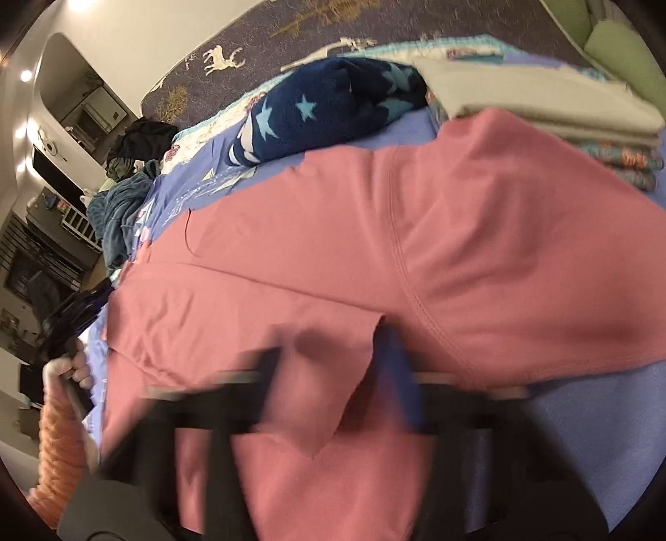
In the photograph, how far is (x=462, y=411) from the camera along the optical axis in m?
0.062

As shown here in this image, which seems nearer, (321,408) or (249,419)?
(249,419)

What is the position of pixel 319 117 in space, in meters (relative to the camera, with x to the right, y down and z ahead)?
(-0.014, -0.136, 0.210)

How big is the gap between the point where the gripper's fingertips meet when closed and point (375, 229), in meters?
0.069

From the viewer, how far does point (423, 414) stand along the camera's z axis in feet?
0.217

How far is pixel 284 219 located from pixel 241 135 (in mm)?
258

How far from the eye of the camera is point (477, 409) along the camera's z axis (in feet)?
0.202

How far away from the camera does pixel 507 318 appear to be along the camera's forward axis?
3.75 inches

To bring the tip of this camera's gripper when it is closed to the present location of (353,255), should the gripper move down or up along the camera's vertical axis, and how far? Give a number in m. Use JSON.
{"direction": "up", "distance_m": 0.042}

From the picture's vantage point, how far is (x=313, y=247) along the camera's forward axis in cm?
17.1

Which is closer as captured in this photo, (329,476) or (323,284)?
(329,476)

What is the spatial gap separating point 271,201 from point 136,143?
1231 mm

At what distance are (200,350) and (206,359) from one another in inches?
0.48

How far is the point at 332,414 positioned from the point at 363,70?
0.918 feet

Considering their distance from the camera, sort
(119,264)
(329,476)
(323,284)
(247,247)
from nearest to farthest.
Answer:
(329,476) → (323,284) → (247,247) → (119,264)

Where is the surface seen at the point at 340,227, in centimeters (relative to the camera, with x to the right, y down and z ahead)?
(0.4, -2.4, 17.0)

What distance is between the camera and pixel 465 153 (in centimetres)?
11.3

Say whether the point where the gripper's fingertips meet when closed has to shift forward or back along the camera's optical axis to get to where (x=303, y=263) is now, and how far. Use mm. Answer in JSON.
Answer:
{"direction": "forward", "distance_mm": 38}

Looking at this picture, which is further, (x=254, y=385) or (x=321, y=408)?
(x=321, y=408)

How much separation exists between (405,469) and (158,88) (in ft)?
5.529

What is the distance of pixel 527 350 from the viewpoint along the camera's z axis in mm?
84

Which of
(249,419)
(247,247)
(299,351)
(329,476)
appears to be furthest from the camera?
(247,247)

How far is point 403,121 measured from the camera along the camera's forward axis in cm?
22.3

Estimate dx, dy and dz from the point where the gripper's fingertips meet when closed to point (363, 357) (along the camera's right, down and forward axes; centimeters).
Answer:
(1.3, 0.8, -1.5)

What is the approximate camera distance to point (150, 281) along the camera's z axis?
0.263m

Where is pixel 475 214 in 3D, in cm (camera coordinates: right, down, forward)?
(6.9, -2.4, 10.9)

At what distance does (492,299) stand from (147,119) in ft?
5.569
